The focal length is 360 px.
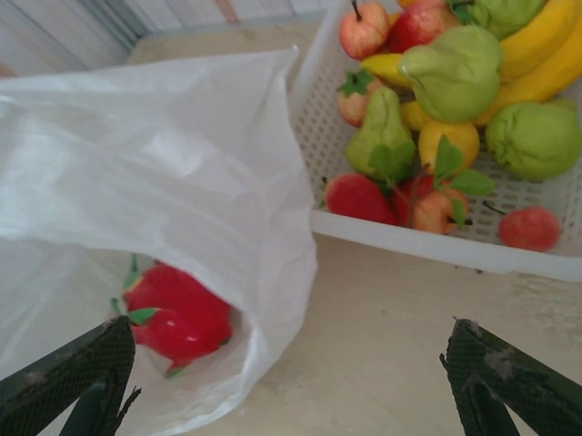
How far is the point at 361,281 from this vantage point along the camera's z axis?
1.138 feet

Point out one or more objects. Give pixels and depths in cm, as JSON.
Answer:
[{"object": "bag", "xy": [155, 154], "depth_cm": 21.3}, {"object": "red dragon fruit", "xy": [177, 318], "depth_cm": 31.3}]

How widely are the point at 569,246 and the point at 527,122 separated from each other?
0.323 ft

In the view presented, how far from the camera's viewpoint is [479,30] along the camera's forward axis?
26.9 centimetres

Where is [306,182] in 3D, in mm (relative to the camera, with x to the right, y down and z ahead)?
(13, -26, 276)

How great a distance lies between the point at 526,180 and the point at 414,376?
197 millimetres

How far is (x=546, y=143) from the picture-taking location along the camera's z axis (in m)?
0.27

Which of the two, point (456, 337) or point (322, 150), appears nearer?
point (456, 337)

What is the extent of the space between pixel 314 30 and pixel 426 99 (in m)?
0.33

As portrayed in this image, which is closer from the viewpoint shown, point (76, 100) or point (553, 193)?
point (76, 100)

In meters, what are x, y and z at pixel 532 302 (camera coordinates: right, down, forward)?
(0.193, 0.069, 0.281)

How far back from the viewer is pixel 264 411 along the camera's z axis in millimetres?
331

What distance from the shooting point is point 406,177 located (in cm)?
33.0

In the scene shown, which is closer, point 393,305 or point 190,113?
point 190,113

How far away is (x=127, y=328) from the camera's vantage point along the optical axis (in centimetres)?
8.7

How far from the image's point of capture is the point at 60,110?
0.779 feet

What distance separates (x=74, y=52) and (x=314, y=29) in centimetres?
53.2

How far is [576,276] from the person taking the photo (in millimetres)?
190
